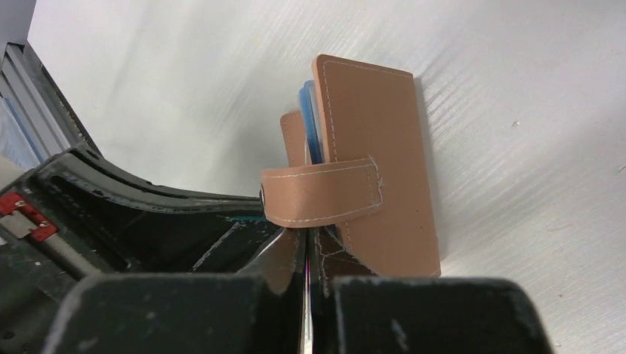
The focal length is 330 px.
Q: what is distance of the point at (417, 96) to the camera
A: about 174 millimeters
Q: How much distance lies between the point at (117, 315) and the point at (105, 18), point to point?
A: about 360 millimeters
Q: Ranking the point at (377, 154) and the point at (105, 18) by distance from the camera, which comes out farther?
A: the point at (105, 18)
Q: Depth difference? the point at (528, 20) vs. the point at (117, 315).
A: about 115 millimeters
